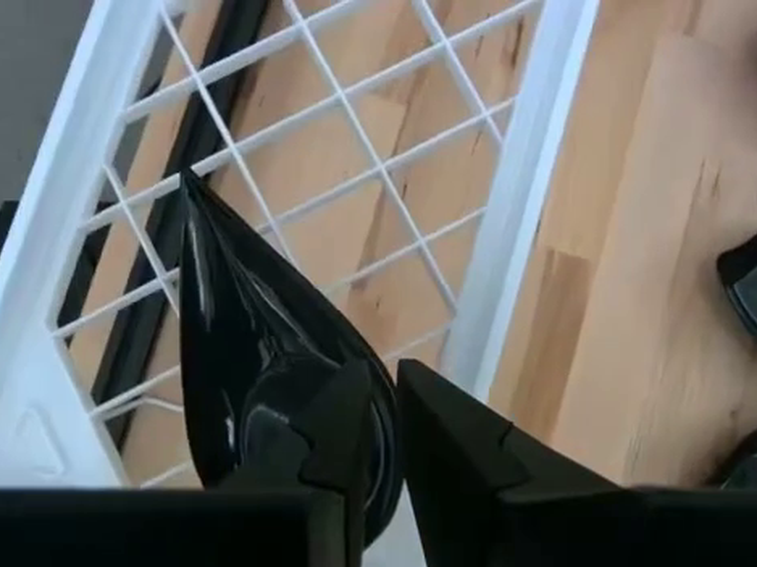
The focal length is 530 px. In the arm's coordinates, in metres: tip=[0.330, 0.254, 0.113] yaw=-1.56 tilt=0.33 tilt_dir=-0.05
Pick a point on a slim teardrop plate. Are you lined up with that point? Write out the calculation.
Slim teardrop plate: at (254, 356)
Where the gripper would land: (349, 323)
Offset right in the picture ≈ -0.030 m
Offset up in the picture ≈ 0.004 m
Picture right, in the arm's axes = (cos(yaw), sin(yaw)) = (cos(-1.56), sin(-1.56)) = (0.011, -1.000)
Picture up, in the arm's axes = (-sin(yaw), cos(yaw)) = (1.000, 0.011)
Move = offset right · picture right + offset up · picture up = -0.030 · (0.011, -1.000) + 0.004 · (1.000, 0.011) = (0.004, 0.030) m
Goal = tip + move = (0.330, 0.254) + (0.004, 0.030) = (0.334, 0.284) m
Length of the move = √(0.004² + 0.030²) = 0.030 m
Lined up (within 0.02 m)? 0.030 ≥ 0.02, so no
